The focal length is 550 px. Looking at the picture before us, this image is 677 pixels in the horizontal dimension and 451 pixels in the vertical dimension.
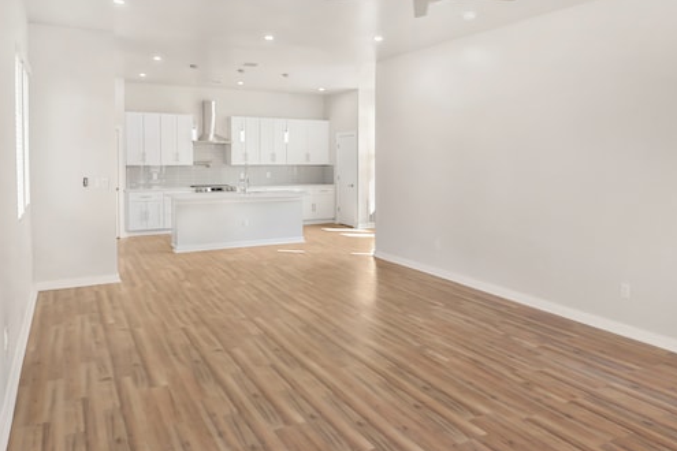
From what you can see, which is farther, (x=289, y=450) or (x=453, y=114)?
(x=453, y=114)

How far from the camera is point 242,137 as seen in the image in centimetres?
1144

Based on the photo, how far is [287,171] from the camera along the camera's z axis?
12.4m

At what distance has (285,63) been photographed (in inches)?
325

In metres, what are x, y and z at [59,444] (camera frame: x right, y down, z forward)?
(-1.39, 1.10, 2.82)

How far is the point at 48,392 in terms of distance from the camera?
11.4 ft

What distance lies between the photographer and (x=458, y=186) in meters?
6.37

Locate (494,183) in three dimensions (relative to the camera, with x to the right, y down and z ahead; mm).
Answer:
(1693, -453, 5837)

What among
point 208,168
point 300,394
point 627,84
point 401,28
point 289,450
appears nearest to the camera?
point 289,450

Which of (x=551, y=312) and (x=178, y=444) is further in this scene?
(x=551, y=312)

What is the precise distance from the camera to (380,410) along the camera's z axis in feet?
10.2

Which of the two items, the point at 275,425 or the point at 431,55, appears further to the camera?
the point at 431,55

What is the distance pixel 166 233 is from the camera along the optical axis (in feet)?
35.0

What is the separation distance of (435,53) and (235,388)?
4817 millimetres

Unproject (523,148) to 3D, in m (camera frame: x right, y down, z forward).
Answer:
(1.88, -0.79, 5.45)

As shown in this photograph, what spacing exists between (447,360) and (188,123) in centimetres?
828

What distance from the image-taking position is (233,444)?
2.78 m

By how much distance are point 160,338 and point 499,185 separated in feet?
12.0

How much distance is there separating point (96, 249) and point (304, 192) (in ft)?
19.5

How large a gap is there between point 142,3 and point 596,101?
13.7ft

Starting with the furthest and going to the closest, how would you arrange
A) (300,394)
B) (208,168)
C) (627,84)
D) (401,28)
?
(208,168)
(401,28)
(627,84)
(300,394)

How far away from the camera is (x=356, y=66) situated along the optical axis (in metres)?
8.34

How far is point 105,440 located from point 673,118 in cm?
435
